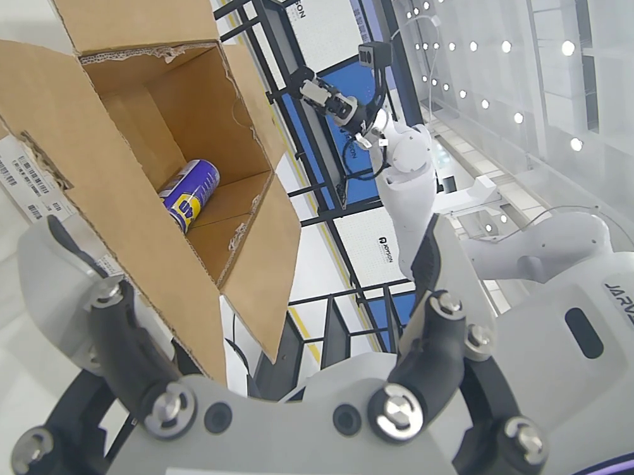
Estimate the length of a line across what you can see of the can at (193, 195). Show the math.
Real size: about 6.1 cm
Edges: (172, 181), (206, 204)
Apparent size = sqrt((206 - 172)^2 + (204 - 181)^2) = 41 px
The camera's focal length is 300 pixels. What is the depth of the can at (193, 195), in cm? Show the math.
Distance = focal length * real size / apparent size = 300 * 6.1 / 41 = 44.6 cm
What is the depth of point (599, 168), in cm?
374.3
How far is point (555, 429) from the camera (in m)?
0.298
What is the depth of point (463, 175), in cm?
551.6
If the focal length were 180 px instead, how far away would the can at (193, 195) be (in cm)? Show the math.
Distance = focal length * real size / apparent size = 180 * 6.1 / 41 = 26.8 cm
